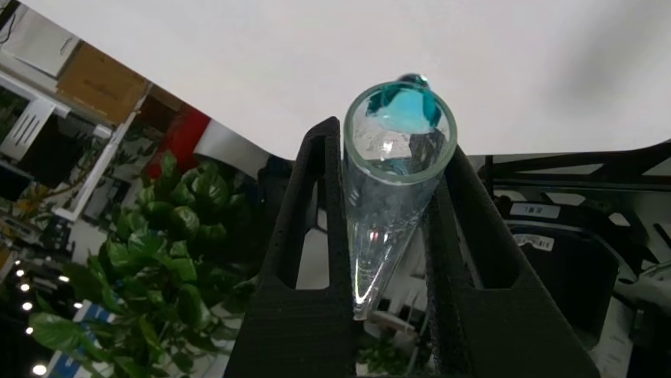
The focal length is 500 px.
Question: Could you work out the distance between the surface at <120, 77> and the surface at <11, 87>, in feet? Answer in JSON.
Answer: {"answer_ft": 1.9}

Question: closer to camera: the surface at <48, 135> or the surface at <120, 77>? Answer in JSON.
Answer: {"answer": "surface at <120, 77>"}

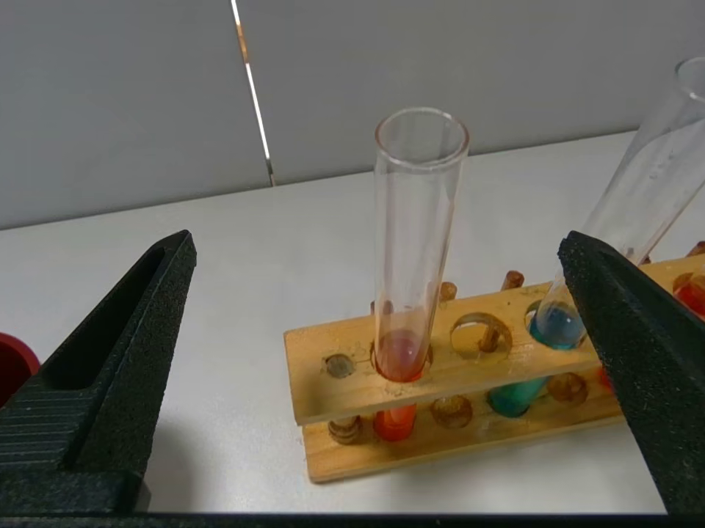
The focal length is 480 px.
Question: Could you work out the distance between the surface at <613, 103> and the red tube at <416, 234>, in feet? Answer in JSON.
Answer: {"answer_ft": 1.1}

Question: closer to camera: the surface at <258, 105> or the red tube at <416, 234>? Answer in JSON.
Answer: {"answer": "red tube at <416, 234>"}

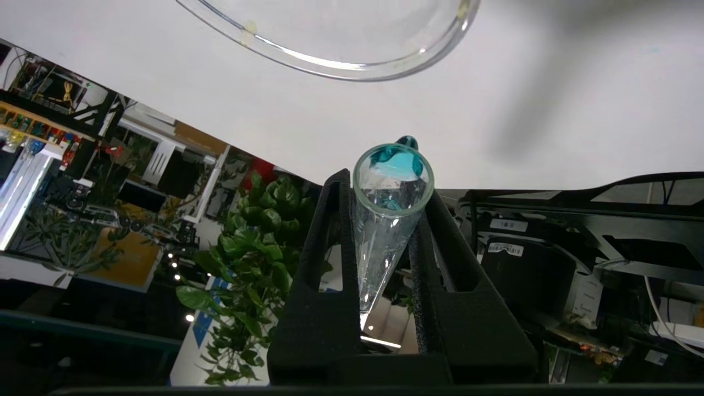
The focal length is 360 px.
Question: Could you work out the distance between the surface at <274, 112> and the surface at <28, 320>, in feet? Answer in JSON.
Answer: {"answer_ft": 13.6}

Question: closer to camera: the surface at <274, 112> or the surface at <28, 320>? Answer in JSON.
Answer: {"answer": "surface at <274, 112>"}

